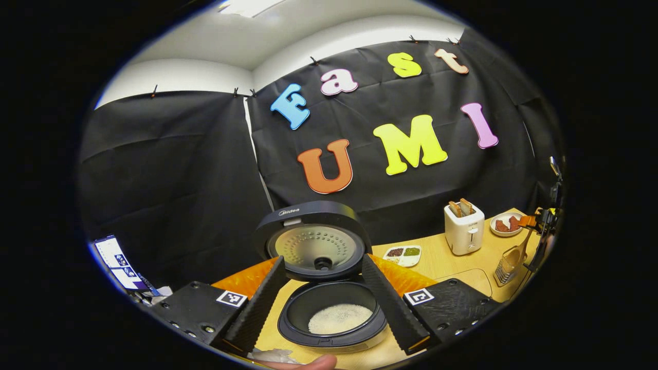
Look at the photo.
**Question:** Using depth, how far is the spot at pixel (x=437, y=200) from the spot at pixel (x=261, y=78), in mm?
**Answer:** about 2072 millimetres

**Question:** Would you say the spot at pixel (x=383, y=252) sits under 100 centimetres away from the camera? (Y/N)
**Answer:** Y

